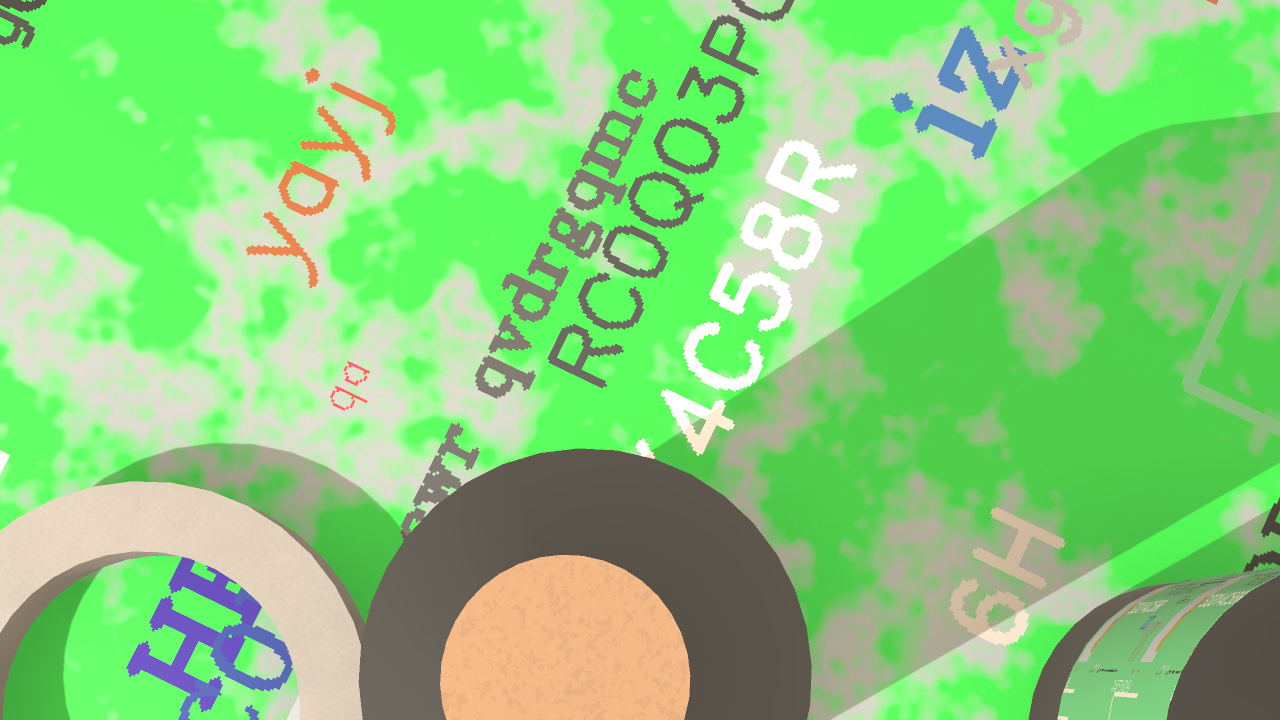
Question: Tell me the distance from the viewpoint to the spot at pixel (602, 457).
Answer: 40.1 cm

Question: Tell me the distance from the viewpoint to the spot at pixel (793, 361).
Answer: 59.5 cm

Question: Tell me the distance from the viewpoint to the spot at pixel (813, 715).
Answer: 58.4 cm

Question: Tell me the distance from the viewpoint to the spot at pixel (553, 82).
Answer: 60.3 cm

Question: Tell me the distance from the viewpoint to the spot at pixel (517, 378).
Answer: 59.4 cm

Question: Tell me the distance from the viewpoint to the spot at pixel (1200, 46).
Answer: 60.5 cm

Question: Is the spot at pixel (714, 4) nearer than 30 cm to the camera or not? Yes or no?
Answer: No

